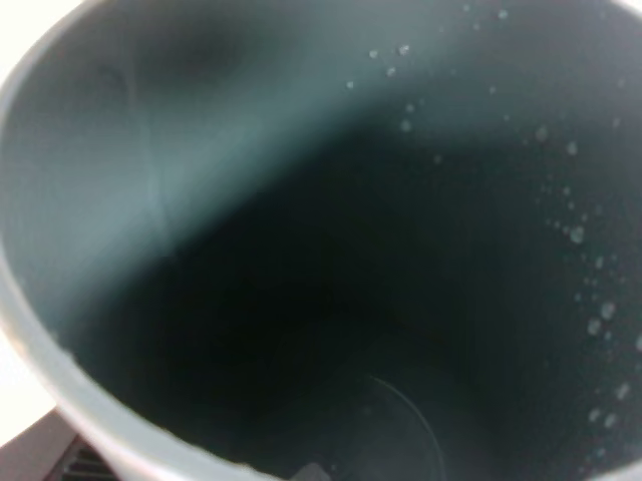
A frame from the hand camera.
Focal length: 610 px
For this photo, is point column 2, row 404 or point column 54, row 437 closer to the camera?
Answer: Point column 54, row 437 is in front.
